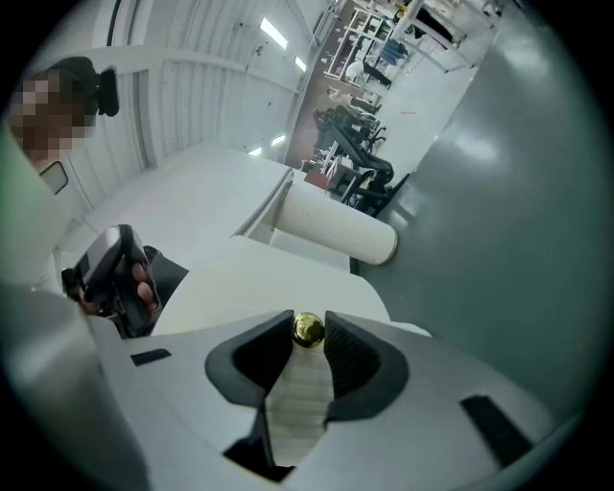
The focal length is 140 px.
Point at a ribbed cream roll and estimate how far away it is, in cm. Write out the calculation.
Position in the image: (310, 215)
Edges: (330, 248), (346, 207)
Size in the image = sqrt((346 - 330)^2 + (248 - 207)^2) = 44 px
Real size ≈ 24.1 cm
Depth = focal length * real size / size in the image = 140 * 24.1 / 44 = 76.7 cm
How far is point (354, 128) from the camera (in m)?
1.987
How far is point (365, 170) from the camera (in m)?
1.573
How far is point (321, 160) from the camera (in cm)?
345.5
